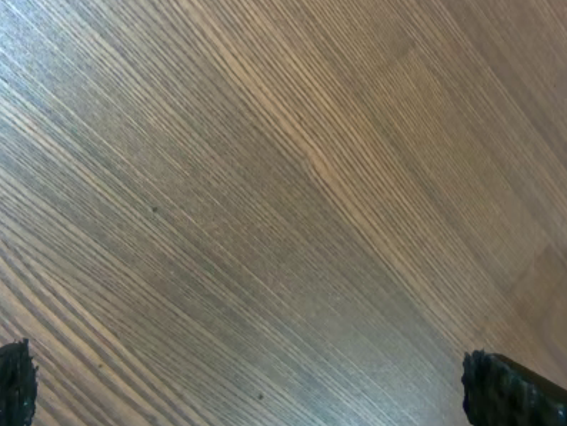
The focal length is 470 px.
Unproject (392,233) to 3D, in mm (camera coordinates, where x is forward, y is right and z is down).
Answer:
(263, 60, 12)

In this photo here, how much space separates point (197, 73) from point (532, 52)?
22.0cm

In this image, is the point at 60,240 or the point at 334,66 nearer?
the point at 60,240

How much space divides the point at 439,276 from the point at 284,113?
13.4 centimetres

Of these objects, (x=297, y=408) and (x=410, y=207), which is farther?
(x=410, y=207)

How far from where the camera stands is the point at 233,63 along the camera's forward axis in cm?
22.1

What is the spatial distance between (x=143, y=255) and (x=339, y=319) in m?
0.11

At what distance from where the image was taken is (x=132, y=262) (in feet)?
0.68

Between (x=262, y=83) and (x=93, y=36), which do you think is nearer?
(x=93, y=36)

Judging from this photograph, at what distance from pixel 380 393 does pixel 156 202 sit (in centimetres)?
16.5

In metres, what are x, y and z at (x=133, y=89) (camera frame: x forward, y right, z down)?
(0.203, -0.067, -0.055)

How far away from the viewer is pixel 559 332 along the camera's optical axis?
32.2 cm

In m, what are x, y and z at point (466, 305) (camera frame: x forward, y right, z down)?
(0.287, 0.111, 0.056)

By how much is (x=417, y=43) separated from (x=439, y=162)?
6.9 cm

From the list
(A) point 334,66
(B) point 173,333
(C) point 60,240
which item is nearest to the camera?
(C) point 60,240

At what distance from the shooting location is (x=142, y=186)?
0.678 ft

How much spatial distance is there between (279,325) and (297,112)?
0.11 metres

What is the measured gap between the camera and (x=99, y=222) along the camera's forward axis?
0.20 metres

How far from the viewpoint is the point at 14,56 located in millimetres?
184

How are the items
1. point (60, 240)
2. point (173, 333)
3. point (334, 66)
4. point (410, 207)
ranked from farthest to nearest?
point (410, 207), point (334, 66), point (173, 333), point (60, 240)

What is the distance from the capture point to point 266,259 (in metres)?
0.23

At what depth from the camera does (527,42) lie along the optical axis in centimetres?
29.9

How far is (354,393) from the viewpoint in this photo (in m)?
0.26
